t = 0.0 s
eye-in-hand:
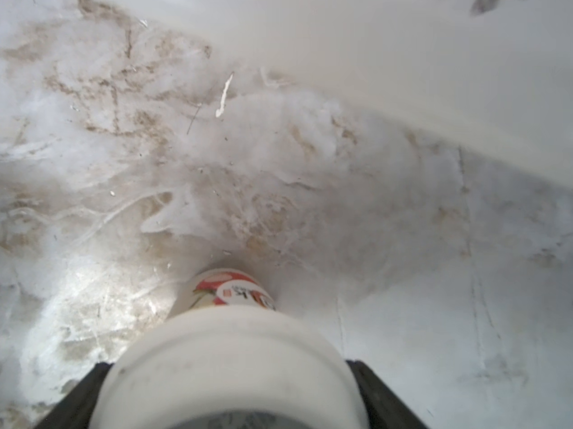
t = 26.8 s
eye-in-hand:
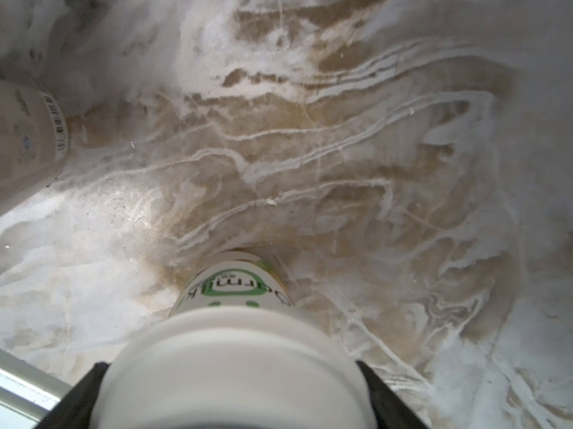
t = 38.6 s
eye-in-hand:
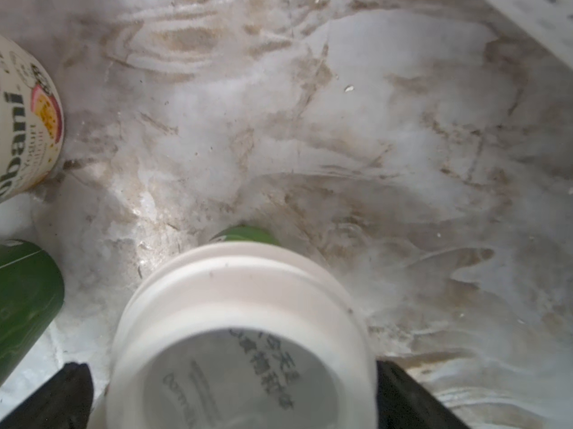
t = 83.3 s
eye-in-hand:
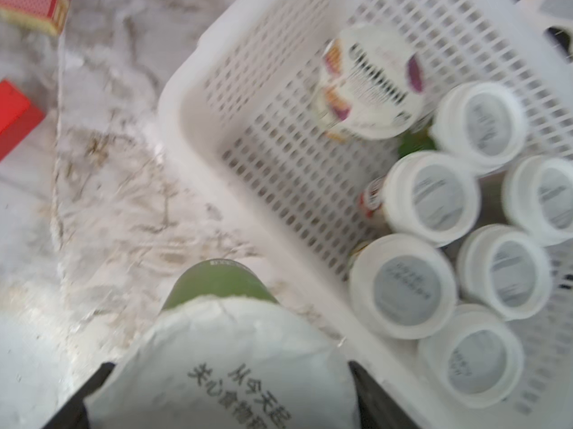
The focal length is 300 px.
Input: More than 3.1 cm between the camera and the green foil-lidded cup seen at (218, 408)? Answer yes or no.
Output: Yes.
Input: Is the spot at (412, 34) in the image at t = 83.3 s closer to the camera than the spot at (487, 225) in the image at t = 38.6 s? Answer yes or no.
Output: No.
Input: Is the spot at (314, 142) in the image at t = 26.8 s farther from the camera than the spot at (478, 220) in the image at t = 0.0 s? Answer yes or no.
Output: No.
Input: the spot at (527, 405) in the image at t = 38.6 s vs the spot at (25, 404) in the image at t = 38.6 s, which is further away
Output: spot at (527, 405) in the image at t = 38.6 s
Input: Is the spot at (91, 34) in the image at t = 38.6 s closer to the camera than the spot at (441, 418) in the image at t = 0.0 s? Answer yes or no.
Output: Yes.
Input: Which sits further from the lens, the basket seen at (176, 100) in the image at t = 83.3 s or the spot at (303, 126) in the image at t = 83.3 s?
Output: spot at (303, 126) in the image at t = 83.3 s
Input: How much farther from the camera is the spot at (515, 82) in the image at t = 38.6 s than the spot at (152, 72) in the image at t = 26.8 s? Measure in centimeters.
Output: 4.0
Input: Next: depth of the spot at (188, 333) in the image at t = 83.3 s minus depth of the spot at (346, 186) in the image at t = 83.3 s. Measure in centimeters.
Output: -25.9
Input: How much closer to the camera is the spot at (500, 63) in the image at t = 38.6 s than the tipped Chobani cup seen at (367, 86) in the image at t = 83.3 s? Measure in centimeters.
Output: 12.3
